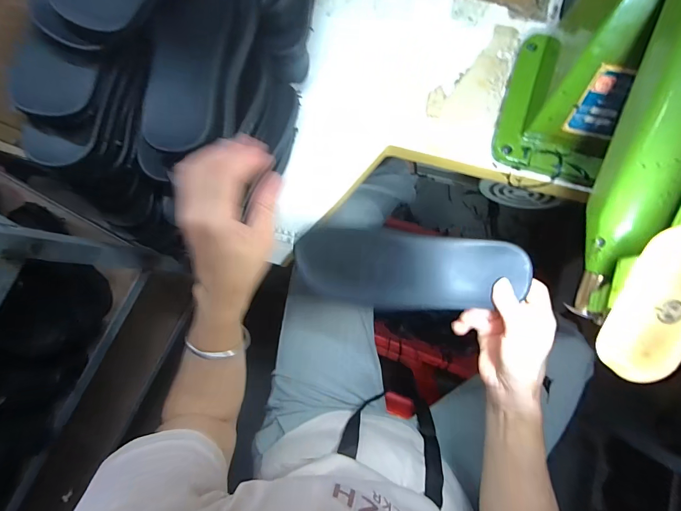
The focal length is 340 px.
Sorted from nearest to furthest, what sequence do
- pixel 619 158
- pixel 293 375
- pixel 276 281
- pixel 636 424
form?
pixel 619 158 → pixel 293 375 → pixel 276 281 → pixel 636 424

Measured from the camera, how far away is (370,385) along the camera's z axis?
1.831 feet

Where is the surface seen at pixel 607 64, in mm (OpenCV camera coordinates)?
(271, -194, 344)

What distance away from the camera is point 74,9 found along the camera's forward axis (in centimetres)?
30.9

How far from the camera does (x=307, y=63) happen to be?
0.461 meters

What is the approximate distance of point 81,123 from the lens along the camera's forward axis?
13.20 inches

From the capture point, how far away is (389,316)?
112.1 cm

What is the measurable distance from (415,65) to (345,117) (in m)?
0.125

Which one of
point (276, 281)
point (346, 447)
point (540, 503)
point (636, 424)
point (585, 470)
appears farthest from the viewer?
point (585, 470)

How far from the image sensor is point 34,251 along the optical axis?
41.2 cm

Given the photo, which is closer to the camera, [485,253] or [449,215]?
[485,253]

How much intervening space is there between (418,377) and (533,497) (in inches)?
27.06

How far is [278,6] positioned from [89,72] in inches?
9.04

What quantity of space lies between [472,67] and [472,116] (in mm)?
75

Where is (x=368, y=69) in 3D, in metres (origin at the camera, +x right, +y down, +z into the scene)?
(0.041, -0.274, 0.500)

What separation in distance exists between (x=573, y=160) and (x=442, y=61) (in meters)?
0.226

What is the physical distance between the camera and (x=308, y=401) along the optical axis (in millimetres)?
530

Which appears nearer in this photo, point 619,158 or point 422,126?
point 619,158

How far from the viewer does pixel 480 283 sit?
1.158ft

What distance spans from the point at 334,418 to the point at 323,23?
58.4 centimetres

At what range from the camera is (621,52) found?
33.3cm

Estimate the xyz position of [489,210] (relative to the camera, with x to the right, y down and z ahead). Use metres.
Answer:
(0.531, -0.160, 1.210)

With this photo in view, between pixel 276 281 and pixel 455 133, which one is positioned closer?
pixel 455 133
